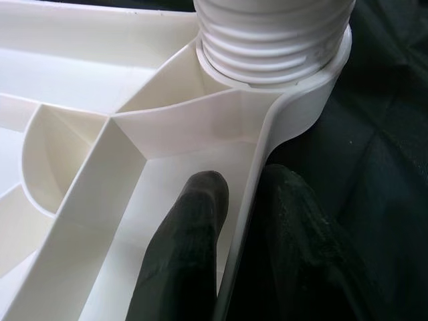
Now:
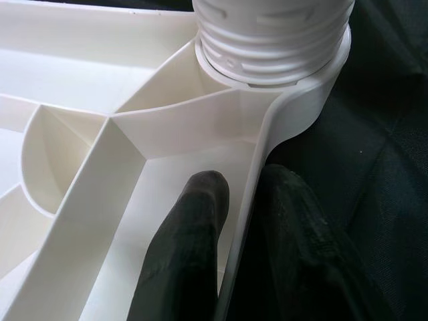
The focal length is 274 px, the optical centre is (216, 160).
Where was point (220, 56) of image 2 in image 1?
moved
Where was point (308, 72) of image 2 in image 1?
moved
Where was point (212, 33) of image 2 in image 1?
moved
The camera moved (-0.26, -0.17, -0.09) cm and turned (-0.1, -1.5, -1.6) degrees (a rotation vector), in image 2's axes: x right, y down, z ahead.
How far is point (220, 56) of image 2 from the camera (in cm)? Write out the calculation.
In image 1: it moved, so can't triangulate
Estimated depth ≈ 9.2 cm
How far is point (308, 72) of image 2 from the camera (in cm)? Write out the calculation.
In image 1: it moved, so can't triangulate
Estimated depth ≈ 9.2 cm
